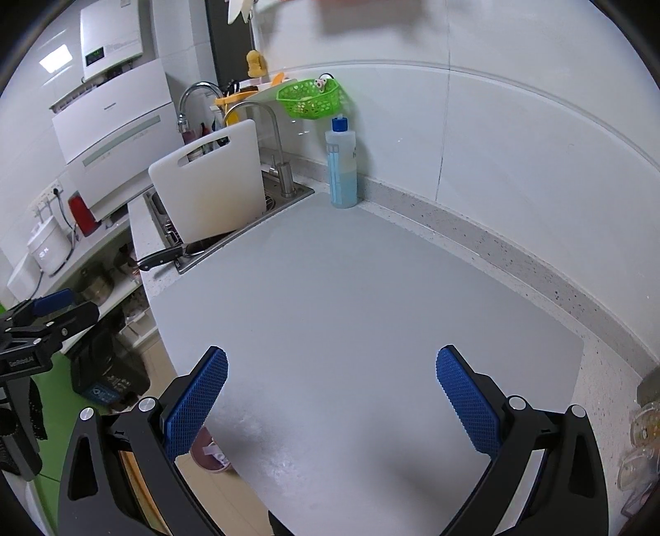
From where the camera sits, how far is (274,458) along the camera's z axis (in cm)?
24.7

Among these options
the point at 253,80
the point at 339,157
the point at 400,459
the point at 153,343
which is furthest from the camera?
the point at 153,343

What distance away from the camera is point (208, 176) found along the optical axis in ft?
1.494

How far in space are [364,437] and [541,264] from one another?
0.407 m

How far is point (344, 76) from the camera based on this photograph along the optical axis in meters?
0.415

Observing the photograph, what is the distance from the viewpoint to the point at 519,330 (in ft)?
1.065

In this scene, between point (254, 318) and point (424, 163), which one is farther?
point (424, 163)

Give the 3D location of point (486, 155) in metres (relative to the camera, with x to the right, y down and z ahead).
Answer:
(0.257, -0.206, 0.326)

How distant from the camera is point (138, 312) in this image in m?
1.198

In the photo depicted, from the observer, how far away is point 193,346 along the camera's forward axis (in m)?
0.361

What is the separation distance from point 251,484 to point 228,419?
9.6cm

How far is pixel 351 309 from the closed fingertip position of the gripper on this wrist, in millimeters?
263

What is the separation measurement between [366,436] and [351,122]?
1.935 feet

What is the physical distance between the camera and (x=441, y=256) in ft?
1.480

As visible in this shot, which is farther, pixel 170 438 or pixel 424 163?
pixel 424 163

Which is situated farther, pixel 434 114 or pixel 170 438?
pixel 434 114

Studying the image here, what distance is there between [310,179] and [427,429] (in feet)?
2.246

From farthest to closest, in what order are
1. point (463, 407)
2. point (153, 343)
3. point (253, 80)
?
point (153, 343)
point (253, 80)
point (463, 407)

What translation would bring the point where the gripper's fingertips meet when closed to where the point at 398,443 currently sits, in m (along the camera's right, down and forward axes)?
(0.078, 0.160, 0.120)

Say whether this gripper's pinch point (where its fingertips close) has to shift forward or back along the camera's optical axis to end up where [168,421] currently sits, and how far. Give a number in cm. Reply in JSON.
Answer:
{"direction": "back", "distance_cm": 7.1}

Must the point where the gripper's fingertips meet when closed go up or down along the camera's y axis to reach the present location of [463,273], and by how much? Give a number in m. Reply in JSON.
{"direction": "up", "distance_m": 0.048}

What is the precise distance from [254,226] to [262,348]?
1.049 feet

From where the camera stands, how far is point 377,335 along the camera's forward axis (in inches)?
13.97

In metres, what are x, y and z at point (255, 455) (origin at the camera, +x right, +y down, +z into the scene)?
(-0.095, 0.219, 0.249)

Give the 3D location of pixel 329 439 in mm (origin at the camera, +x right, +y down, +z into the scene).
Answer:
(-3, 192, 262)

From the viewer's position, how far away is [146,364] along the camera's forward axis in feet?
3.997

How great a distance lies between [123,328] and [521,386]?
175.5 centimetres
